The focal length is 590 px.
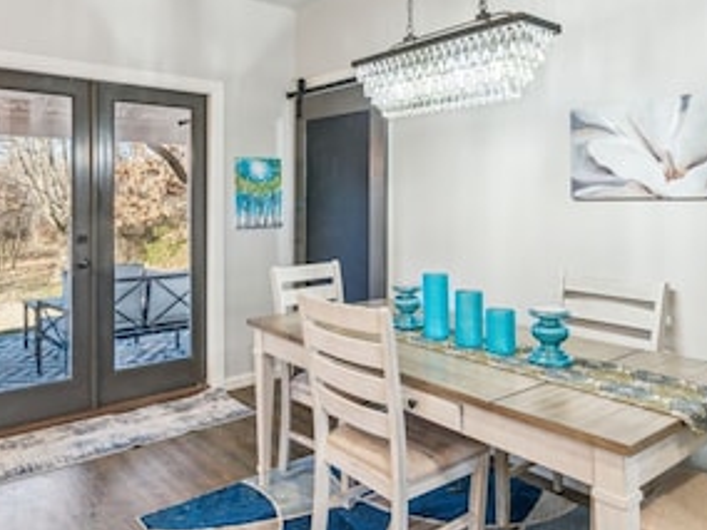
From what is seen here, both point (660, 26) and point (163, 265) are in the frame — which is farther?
point (163, 265)

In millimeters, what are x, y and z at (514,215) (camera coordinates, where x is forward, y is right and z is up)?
(3072, 794, 279)

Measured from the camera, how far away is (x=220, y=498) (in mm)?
2737

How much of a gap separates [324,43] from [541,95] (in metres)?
1.81

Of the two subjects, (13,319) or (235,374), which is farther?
(235,374)

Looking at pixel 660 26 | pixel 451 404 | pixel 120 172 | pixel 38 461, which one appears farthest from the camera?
pixel 120 172

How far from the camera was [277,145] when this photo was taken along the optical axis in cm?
434

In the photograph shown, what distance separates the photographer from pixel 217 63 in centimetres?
392

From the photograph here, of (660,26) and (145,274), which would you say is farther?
(145,274)

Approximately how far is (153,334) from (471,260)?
212cm

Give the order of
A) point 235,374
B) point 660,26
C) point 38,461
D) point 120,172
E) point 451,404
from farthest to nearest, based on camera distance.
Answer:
point 235,374
point 120,172
point 38,461
point 660,26
point 451,404

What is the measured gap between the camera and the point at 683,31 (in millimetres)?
2383

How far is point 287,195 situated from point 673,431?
321 centimetres

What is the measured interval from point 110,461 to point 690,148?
3016 millimetres

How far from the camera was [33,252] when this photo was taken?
3305 millimetres

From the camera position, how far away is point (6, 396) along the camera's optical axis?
10.8ft

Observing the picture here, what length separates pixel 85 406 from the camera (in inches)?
142

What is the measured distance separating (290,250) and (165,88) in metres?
1.51

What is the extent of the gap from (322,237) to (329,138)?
720 mm

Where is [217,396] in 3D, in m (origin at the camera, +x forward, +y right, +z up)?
(4.00, -0.92, -0.84)

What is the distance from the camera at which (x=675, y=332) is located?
253 centimetres

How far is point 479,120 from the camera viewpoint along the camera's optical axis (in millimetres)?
3163

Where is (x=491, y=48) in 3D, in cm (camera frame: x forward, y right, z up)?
(201, 47, 76)
